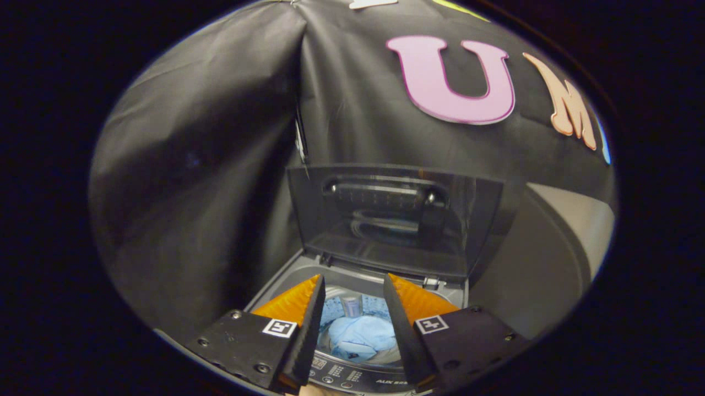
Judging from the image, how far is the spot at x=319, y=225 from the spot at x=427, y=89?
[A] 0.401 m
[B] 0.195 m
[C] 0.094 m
[A]
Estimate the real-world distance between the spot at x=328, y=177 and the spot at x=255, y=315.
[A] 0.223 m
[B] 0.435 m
[A]
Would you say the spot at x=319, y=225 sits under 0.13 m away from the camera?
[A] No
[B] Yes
[A]
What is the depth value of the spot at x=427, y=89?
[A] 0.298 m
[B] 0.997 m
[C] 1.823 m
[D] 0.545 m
[A]
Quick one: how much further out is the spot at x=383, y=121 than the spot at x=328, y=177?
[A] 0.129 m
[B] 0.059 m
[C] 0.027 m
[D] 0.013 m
[A]
